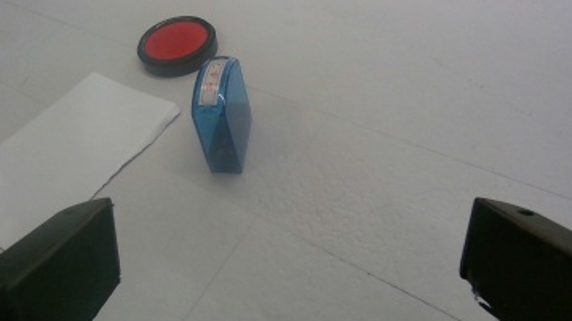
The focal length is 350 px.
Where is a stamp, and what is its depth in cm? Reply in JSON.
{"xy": [224, 117], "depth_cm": 18.7}
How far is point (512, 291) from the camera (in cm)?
7.7
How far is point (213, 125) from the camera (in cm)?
19.1
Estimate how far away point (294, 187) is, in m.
0.21
